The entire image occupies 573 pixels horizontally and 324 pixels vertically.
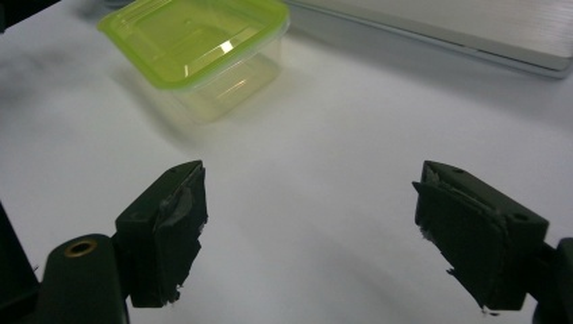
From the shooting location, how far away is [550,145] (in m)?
0.170

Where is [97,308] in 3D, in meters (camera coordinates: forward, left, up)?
(0.049, 0.031, -0.025)

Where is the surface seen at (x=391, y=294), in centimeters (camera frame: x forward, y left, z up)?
(14.2, -5.1, -6.5)

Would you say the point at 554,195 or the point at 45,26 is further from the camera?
the point at 45,26

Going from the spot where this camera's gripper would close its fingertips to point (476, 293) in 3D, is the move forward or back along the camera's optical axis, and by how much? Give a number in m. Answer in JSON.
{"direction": "back", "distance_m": 0.040}

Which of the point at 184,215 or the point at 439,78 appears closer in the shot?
the point at 184,215

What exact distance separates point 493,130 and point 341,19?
0.166 metres

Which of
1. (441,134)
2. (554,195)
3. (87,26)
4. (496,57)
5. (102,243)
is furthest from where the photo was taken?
(87,26)

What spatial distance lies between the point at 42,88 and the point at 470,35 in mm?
397

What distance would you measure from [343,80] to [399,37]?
0.066 meters

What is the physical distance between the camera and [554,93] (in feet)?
0.615

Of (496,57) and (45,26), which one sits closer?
(496,57)

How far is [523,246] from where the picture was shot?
0.209ft

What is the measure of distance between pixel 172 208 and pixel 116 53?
0.316 metres

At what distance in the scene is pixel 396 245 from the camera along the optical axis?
15.5cm

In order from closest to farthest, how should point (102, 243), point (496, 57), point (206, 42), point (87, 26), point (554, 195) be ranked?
point (102, 243), point (554, 195), point (496, 57), point (206, 42), point (87, 26)

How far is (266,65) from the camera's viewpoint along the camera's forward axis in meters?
0.254

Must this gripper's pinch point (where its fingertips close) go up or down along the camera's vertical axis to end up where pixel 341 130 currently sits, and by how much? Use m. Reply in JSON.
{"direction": "up", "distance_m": 0.028}

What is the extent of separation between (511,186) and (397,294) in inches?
3.49

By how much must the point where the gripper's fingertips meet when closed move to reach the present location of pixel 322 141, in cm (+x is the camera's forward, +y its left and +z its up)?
(8.8, -1.6, 2.1)

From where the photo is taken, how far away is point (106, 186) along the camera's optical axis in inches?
8.39

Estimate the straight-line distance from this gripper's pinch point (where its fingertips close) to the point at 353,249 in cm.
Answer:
6.6

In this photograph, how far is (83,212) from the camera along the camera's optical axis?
0.667 feet

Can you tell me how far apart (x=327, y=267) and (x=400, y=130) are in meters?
0.102

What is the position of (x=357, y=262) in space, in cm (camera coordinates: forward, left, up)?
(15.3, -3.7, -5.3)

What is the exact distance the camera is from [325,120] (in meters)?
0.211

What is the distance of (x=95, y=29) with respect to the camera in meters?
0.359
